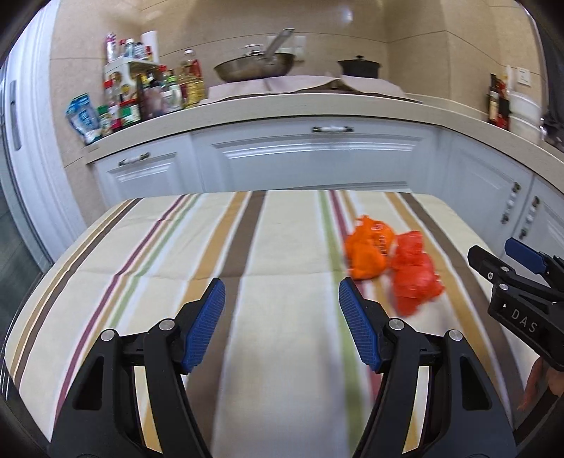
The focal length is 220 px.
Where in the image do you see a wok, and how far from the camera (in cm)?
[255, 66], 57.7 cm

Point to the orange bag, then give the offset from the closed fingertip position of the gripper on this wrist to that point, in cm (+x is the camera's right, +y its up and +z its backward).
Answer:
(367, 251), offset (8.2, 1.2, -6.9)

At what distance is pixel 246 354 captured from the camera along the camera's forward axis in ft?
0.515

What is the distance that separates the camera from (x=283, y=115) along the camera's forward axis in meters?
0.510

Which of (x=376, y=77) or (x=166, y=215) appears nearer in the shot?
(x=166, y=215)

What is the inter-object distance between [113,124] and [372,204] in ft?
2.550

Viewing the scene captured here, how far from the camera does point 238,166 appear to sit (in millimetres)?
594

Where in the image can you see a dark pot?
[360, 66]

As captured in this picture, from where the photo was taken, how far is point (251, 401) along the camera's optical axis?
0.122 m

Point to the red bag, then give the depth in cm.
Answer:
[415,278], 15.8 cm

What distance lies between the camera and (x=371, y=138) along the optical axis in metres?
0.573

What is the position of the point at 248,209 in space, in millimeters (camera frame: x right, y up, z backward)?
(-57, 30, -355)

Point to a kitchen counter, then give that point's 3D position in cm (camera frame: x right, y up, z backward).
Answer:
(282, 105), at (-0.2, 31.1, -49.3)

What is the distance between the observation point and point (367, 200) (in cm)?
35.6

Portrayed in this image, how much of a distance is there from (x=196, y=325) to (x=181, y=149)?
58.3cm

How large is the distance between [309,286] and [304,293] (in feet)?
0.034

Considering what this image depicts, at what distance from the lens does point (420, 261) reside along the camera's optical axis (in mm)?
174

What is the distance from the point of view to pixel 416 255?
18.1 centimetres

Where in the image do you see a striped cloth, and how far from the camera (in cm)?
(158,268), 24.7 cm

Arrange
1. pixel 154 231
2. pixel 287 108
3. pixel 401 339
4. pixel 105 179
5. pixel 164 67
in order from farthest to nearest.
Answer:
1. pixel 164 67
2. pixel 105 179
3. pixel 287 108
4. pixel 154 231
5. pixel 401 339

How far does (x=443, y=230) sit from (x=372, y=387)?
26.1 centimetres

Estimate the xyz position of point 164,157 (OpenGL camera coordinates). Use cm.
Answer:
(-34.5, 20.5, -54.1)

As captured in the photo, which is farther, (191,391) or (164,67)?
(164,67)
